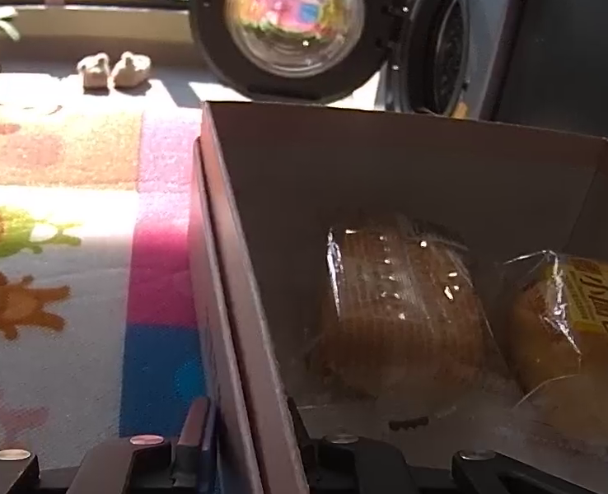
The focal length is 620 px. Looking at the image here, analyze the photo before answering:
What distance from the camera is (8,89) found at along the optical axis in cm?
168.3

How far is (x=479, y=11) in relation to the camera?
0.970 meters

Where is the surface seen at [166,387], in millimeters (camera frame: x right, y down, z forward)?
(-42, 43, 183)

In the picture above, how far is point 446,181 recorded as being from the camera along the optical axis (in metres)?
0.261

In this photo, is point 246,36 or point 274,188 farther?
point 246,36

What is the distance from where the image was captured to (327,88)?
1.372 m

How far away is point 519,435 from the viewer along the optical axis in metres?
0.192

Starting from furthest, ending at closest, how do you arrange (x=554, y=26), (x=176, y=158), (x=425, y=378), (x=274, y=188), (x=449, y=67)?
1. (x=449, y=67)
2. (x=554, y=26)
3. (x=176, y=158)
4. (x=274, y=188)
5. (x=425, y=378)

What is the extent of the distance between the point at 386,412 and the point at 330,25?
1.373 m

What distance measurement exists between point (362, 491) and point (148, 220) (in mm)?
196

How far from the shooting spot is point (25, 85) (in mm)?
1734

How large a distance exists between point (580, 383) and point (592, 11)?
2.234ft

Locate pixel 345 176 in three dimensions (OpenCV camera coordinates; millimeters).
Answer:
(17, -28, 249)

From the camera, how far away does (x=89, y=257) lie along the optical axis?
0.753 ft

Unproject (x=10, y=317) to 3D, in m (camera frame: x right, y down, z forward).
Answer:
(-0.099, 0.023, 0.193)

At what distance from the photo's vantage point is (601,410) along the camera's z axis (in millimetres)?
192

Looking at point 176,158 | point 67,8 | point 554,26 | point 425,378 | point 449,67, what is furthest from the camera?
point 67,8

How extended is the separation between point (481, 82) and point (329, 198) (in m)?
0.818

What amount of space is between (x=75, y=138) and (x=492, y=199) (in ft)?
0.693

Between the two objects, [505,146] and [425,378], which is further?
[505,146]

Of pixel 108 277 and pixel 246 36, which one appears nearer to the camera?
pixel 108 277

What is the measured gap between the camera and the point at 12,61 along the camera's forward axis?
6.160 feet

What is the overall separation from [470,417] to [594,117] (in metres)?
0.643
